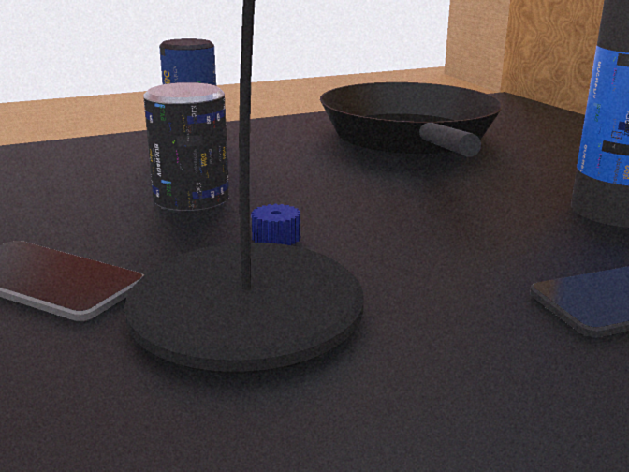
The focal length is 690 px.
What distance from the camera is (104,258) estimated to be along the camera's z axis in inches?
22.31

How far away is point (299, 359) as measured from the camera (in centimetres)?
42.2

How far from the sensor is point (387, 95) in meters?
1.017

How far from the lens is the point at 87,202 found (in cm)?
68.4

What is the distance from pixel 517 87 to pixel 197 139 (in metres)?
0.709

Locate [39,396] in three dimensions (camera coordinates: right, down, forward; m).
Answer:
(-0.157, 0.092, 0.399)

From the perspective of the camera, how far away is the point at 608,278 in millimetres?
520

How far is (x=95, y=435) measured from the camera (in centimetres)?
36.8

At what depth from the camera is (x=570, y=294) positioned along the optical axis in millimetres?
497

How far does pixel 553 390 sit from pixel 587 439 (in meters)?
0.043

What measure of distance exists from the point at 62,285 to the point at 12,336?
0.195 ft

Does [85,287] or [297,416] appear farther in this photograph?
[85,287]

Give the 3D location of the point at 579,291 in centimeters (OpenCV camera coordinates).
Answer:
(19.3, 4.0, 50.1)

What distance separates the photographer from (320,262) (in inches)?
20.50

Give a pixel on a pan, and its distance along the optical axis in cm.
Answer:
[411, 109], 101.5 cm

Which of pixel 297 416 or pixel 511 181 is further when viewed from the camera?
pixel 511 181

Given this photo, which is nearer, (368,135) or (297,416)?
(297,416)

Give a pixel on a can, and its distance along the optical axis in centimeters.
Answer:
(187, 146), 63.0 centimeters

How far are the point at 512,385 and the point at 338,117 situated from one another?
0.518 meters
